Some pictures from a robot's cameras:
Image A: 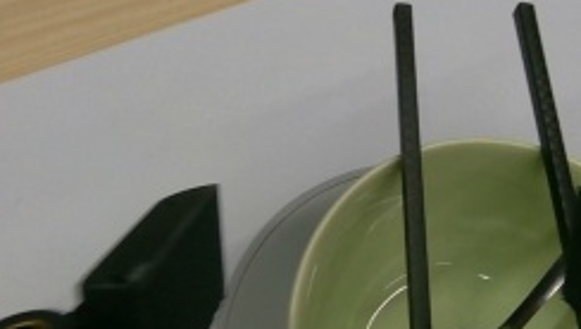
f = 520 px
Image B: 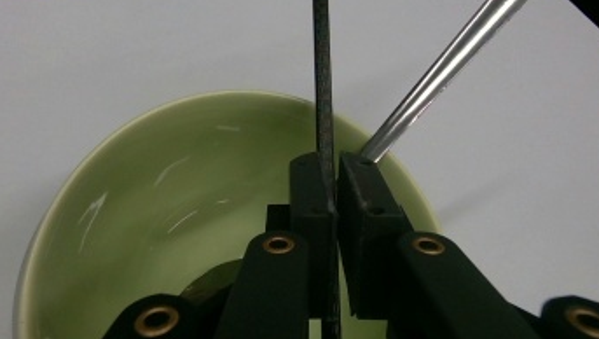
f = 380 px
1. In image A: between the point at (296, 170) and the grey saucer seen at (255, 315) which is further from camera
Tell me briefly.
The more distant is the point at (296, 170).
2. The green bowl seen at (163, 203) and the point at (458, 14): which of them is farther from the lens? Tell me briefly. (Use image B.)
Looks like the point at (458, 14).
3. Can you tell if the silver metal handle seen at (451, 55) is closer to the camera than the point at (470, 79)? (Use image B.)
Yes.
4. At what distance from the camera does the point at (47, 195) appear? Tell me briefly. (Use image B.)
It's roughly 6.6 in from the lens.
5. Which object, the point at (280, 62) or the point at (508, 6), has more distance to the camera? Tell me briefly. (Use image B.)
That would be the point at (280, 62).
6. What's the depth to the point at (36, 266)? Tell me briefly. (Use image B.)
Its depth is about 3.7 in.
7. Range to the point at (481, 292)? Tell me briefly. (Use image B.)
About 2.4 in.
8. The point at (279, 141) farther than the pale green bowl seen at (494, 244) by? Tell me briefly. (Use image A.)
2.3 in, approximately.
